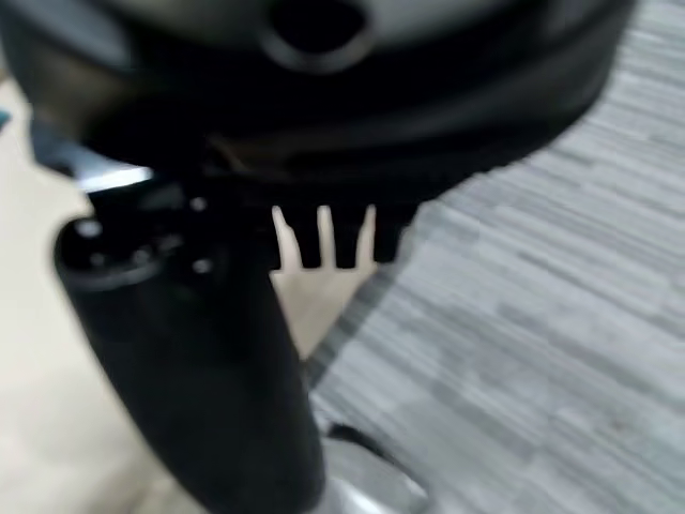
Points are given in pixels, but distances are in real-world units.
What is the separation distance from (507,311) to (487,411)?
201mm

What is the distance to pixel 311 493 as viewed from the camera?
0.417ft

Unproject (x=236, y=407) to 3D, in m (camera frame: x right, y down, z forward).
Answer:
(-0.029, 0.038, 0.088)

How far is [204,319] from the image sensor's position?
74 millimetres

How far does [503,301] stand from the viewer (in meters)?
0.666

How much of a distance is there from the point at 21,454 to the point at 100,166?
305 mm

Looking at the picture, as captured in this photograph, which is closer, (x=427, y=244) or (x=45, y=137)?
(x=45, y=137)

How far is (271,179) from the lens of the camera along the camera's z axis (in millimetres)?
67

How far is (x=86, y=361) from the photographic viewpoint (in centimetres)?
26.7

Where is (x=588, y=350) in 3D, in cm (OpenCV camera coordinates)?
(45.7, 15.2, 60.0)

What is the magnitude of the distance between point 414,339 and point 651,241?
0.545 meters

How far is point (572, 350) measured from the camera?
604 mm

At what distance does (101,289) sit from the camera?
64mm

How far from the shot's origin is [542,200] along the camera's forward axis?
75.4 centimetres

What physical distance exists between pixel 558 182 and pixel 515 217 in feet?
0.479

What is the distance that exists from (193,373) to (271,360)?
0.021 m

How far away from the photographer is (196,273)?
0.071m

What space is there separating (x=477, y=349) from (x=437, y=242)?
0.250 meters

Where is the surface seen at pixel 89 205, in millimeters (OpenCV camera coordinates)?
(-61, -15, 78)

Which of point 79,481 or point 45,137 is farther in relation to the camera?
point 79,481

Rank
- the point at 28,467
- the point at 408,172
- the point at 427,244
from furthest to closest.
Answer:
1. the point at 427,244
2. the point at 28,467
3. the point at 408,172

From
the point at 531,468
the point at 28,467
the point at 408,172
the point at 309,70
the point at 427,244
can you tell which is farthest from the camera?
the point at 427,244

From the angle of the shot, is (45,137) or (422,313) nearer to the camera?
(45,137)
